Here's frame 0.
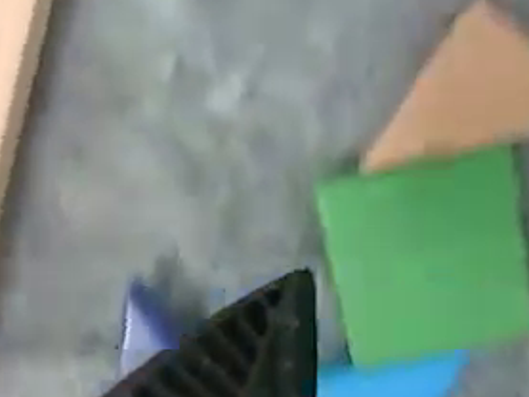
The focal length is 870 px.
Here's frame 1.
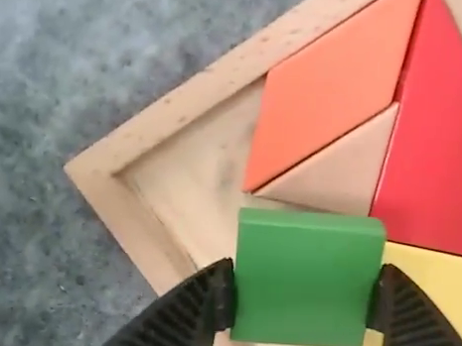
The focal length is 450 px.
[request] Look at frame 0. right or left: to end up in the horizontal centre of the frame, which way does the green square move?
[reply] left
